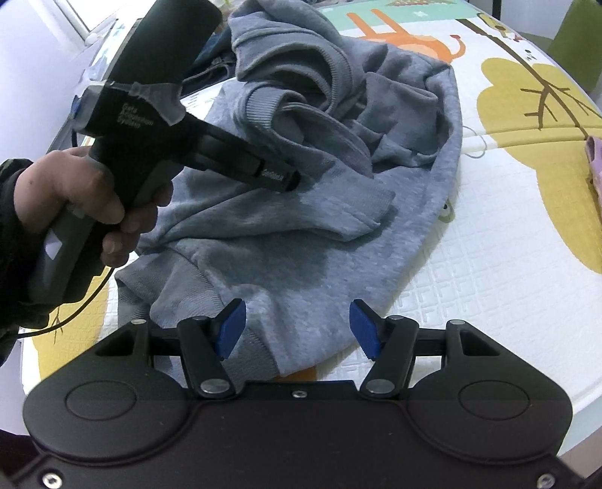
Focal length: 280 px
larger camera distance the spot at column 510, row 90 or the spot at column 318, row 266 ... the spot at column 510, row 90
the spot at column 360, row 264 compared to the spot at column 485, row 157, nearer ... the spot at column 360, row 264
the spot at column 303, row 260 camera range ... 8.6 inches
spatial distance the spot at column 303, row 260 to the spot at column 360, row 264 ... 1.7 inches
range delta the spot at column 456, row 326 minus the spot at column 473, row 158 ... -6.8 inches
